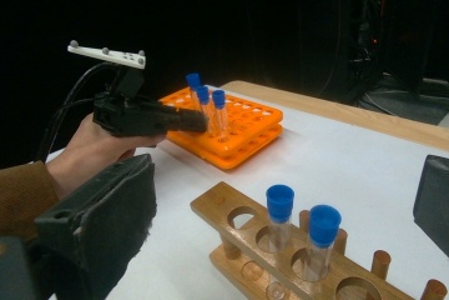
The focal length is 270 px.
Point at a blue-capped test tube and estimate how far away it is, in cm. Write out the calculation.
Location: (326, 216)
Opposite edges: (307, 241), (331, 245)
Size in pixels = sqrt((331 - 307)**2 + (245 - 241)**2) = 24 px
Real size ~ 1.3 cm
Distance from the camera = focal length * real size / size in pixels = 270 * 1.3 / 24 = 14.6 cm
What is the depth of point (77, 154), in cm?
30.2
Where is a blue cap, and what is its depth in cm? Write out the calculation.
Location: (280, 193)
Opposite edges: (280, 185), (280, 221)
Size in pixels = 221 - 185 = 36 px
Real size ~ 2.1 cm
Distance from the camera = focal length * real size / size in pixels = 270 * 2.1 / 36 = 15.8 cm
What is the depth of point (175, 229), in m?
0.31
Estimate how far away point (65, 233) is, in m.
0.05
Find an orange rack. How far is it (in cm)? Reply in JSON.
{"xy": [253, 119], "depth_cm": 40.8}
